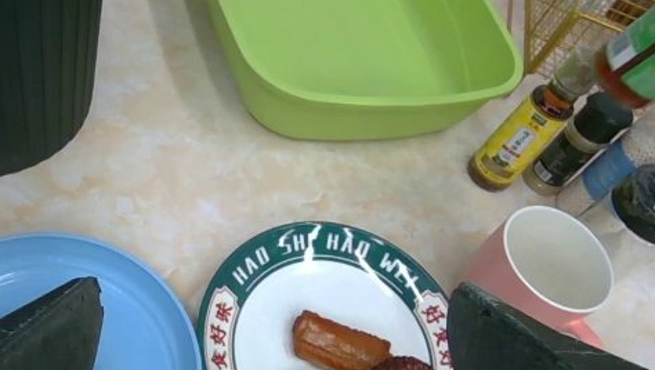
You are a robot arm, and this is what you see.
What's the range from the camera to the point at <579, 147>? Answer in a sentence.
Answer:
The photo places the point at <579, 147> at a depth of 54.9 cm.
Give me the depth of the point at <576, 246>. Answer in a sentence.
Answer:
The point at <576, 246> is at a depth of 44.0 cm.
how far away is the point at <318, 345> from the camera in this shot
Answer in a sentence.
Answer:
Seen from the camera, the point at <318, 345> lies at a depth of 40.8 cm.
How far back from the lens is the point at <306, 113>? Answer in a sentence.
Answer:
The photo places the point at <306, 113> at a depth of 49.1 cm.
Along the camera's viewing axis, how much farther is the point at <590, 3> than the point at <126, 123>? Answer in a sentence.
Answer:
With the point at <126, 123> set to zero depth, the point at <590, 3> sits at 28.7 cm.
Not the pixel distance, the real one: how far is the point at <604, 116> from the point at <318, 345>? Answer in a sentence.
Answer:
The vector from the point at <604, 116> to the point at <318, 345> has a length of 31.2 cm.
Taking depth into account, what's the distance between the point at <579, 147> and the point at <126, 123>? Reply in plain English.
Answer:
Straight-line distance, the point at <579, 147> to the point at <126, 123>: 39.4 cm.
I'd like the distance from the camera to the point at <604, 116>. Answer in a sentence.
Answer:
The point at <604, 116> sits 52.5 cm from the camera.
